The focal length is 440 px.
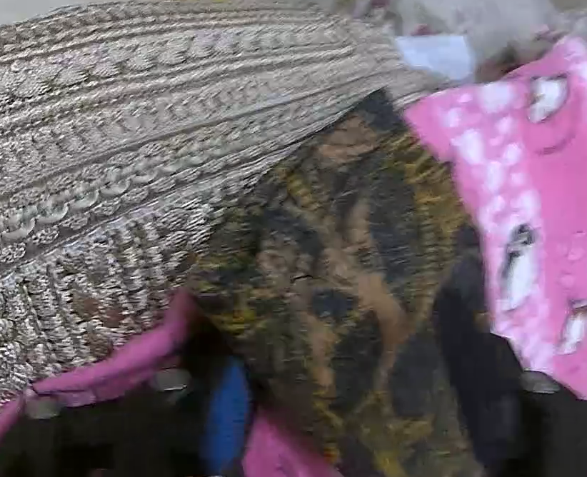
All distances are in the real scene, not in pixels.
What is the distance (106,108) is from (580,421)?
12.1 centimetres

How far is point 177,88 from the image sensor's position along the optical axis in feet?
0.372

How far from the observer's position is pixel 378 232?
0.136m

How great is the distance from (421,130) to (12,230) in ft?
0.526

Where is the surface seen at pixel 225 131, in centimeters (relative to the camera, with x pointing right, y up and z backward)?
(-2.0, 3.0, -12.0)

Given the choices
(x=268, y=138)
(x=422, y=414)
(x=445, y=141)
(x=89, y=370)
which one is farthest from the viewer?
(x=445, y=141)

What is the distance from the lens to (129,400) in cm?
7.7

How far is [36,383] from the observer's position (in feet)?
0.247

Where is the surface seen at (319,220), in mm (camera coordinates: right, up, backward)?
(7, 5, -121)

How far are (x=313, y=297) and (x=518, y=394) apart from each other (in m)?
0.056

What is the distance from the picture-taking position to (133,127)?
102 millimetres

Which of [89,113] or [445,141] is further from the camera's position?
[445,141]

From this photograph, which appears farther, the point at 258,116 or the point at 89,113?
the point at 258,116

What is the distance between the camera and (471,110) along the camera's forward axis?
0.200m

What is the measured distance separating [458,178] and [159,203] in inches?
5.65

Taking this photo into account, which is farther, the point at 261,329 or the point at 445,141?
the point at 445,141

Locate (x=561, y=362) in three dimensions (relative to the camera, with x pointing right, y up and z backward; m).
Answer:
(0.209, -0.105, -0.295)

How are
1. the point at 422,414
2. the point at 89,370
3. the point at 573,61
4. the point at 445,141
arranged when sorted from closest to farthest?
the point at 89,370, the point at 422,414, the point at 445,141, the point at 573,61

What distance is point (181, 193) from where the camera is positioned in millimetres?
106

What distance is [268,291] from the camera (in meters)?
0.102

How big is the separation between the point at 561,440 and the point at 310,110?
0.123 m

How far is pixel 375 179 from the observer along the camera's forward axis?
0.142 metres

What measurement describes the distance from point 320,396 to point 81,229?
71 millimetres
